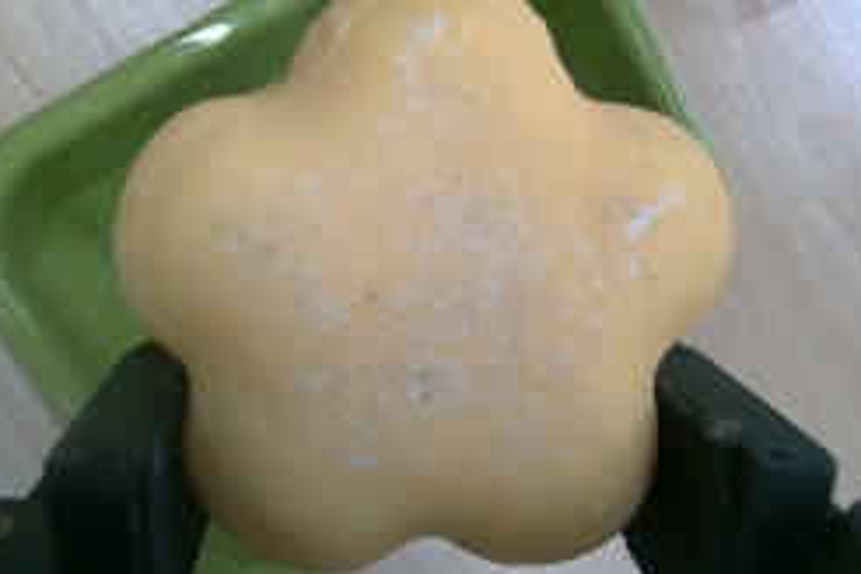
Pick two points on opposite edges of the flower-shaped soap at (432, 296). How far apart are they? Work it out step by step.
Physical size ≈ 5.6 cm
Edges: (279, 84), (607, 537)
Apparent size = √((607 − 279)² + (537 − 84)²) = 559 px
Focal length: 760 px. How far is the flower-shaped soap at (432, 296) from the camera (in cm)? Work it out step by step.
Depth = focal length × physical size / apparent size = 760 × 5.6 / 559 = 7.6 cm
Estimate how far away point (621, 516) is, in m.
0.079
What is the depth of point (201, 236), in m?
0.067
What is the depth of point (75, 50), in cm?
15.2
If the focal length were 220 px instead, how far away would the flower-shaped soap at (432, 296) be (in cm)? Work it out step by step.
Depth = focal length × physical size / apparent size = 220 × 5.6 / 559 = 2.2 cm
